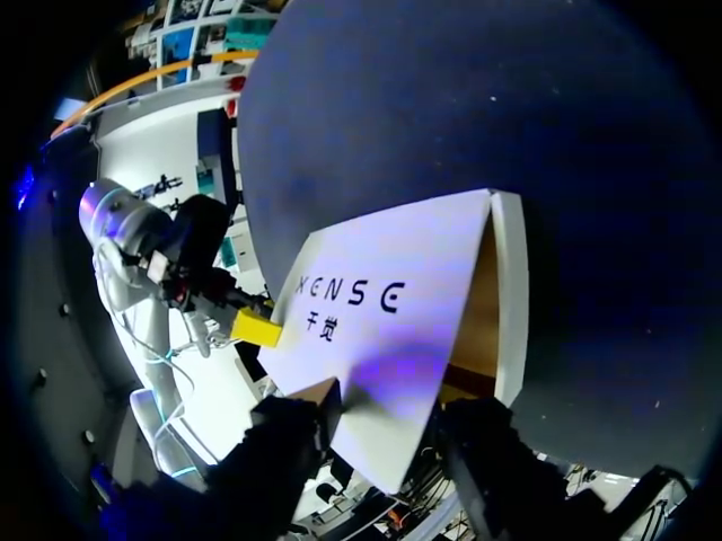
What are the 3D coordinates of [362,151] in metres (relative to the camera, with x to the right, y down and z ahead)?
(-0.014, -0.128, 0.193)

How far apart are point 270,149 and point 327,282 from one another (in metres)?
0.36

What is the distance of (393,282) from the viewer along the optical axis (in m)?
0.12

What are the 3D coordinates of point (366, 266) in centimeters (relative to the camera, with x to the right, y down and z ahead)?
(-0.7, -1.3, 13.9)

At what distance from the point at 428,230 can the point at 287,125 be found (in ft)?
1.07

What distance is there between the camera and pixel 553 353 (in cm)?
12.3

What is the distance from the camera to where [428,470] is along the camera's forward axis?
1.11 metres

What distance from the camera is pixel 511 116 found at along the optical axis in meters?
0.09

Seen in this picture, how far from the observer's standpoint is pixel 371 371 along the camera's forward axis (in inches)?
4.16

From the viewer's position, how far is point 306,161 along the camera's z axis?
0.891 ft

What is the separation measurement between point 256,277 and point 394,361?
10.542 ft

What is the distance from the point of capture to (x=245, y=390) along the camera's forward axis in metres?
2.78

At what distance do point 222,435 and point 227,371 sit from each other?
1.11 m

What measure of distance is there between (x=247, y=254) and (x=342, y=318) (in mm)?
2868

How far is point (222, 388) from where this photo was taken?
255.1cm

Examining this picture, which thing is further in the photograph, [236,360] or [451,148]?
[236,360]

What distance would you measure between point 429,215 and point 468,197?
0.077ft

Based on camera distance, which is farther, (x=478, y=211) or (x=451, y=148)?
(x=451, y=148)

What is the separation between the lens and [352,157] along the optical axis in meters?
0.21

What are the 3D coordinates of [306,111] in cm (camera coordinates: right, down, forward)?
(-9.3, -23.4, 23.4)

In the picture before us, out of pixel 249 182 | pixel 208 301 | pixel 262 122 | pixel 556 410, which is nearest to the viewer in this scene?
pixel 556 410

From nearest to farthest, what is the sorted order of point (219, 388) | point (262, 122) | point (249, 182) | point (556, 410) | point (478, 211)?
point (478, 211), point (556, 410), point (262, 122), point (249, 182), point (219, 388)
